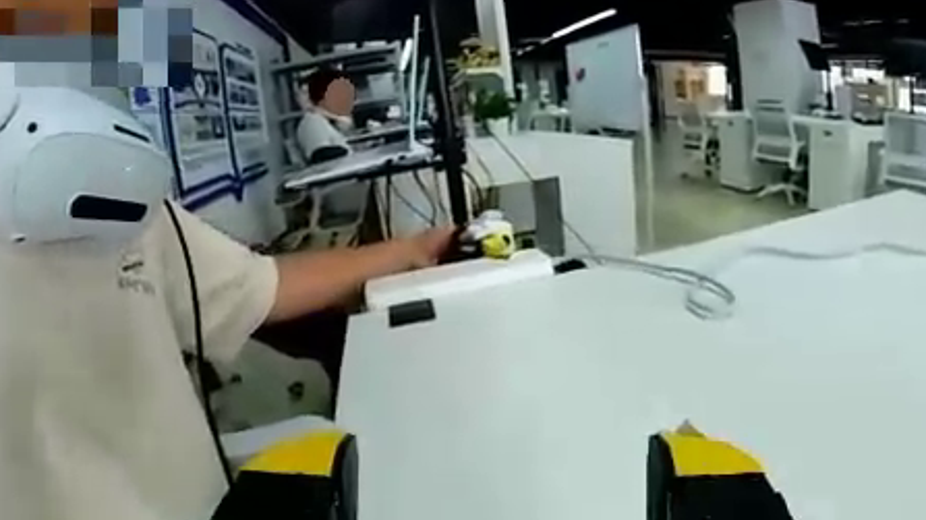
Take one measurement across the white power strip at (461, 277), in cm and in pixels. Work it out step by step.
Actual size ≈ 22.5 cm
Endpoints: (364, 297), (551, 260)
Apparent size = sqrt((551 - 364)^2 + (297 - 260)^2) = 191 px
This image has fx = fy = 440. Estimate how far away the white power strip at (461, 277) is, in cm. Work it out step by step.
Depth = focal length * actual size / apparent size = 440 * 22.5 / 191 = 51.8 cm
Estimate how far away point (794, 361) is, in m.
0.283
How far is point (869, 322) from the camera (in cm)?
30.2
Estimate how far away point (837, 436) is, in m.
0.197
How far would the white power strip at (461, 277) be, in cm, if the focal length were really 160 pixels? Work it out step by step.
Depth = focal length * actual size / apparent size = 160 * 22.5 / 191 = 18.8 cm
